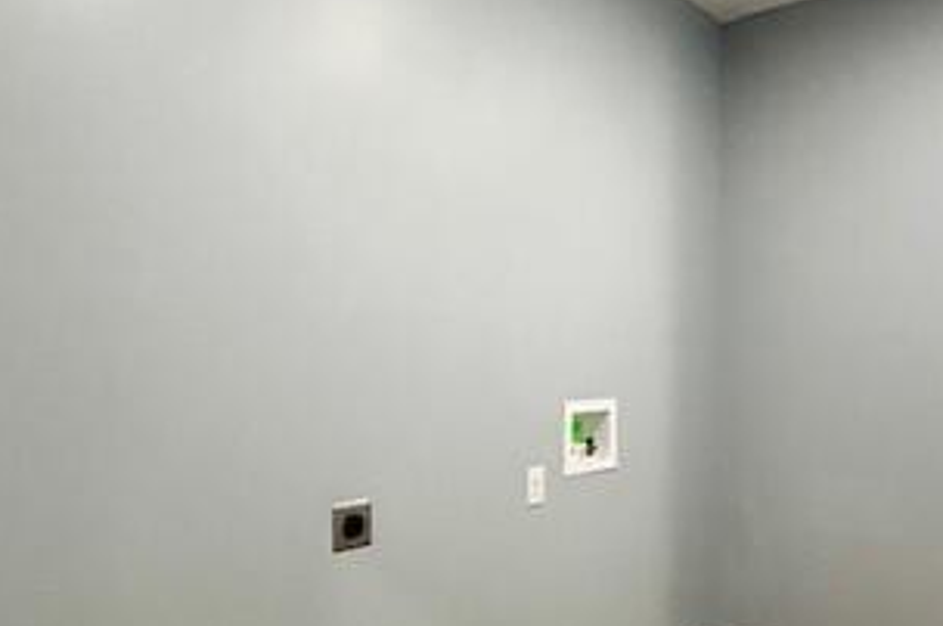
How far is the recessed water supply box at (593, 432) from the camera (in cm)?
276.6
